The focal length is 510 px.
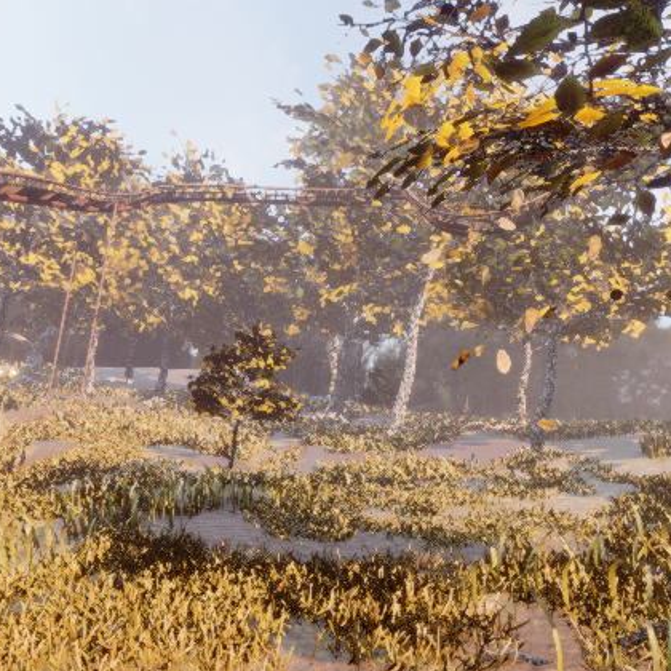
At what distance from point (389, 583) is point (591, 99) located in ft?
26.1

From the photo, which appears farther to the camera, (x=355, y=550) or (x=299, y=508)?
(x=299, y=508)

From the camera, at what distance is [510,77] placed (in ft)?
15.5

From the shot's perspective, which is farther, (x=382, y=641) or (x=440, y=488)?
(x=440, y=488)

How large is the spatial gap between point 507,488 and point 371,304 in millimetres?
41742

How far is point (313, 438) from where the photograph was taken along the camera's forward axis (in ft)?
121

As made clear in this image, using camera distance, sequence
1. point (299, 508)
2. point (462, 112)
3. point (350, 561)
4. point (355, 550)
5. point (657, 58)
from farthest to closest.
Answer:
1. point (462, 112)
2. point (299, 508)
3. point (355, 550)
4. point (350, 561)
5. point (657, 58)

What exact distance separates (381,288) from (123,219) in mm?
43300

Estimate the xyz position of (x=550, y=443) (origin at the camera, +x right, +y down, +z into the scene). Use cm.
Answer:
(1474, 745, 3576)

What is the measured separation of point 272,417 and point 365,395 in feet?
85.9

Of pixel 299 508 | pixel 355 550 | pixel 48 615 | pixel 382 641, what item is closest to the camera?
pixel 382 641

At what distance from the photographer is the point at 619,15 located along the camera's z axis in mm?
4546

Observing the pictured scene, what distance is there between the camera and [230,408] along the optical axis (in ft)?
81.6

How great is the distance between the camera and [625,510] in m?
14.0

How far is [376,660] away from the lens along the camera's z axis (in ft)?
21.1

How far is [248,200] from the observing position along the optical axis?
44101 millimetres

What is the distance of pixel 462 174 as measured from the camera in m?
8.70

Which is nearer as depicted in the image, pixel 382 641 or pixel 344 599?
pixel 382 641

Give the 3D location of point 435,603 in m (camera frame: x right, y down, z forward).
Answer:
(1.53, 4.14, 7.91)

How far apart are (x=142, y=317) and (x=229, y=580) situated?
72267mm

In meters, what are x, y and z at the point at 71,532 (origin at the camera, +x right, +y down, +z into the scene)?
(-7.22, 5.38, 13.55)

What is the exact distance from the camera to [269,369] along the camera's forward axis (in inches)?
987

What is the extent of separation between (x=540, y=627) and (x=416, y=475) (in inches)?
589
